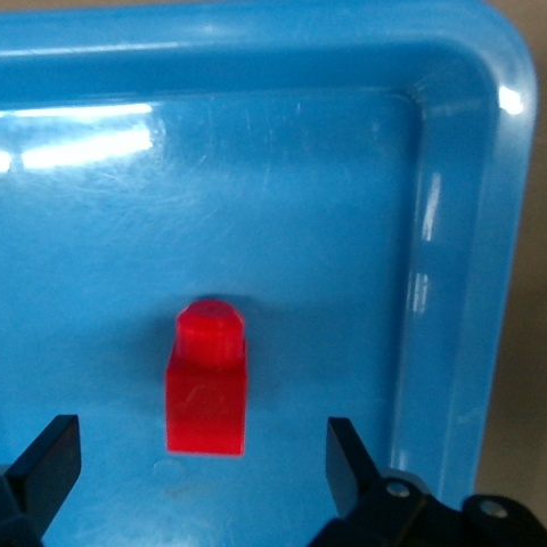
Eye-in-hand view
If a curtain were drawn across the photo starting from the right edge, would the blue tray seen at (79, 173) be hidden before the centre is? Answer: No.
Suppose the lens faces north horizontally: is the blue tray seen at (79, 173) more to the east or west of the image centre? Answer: West.
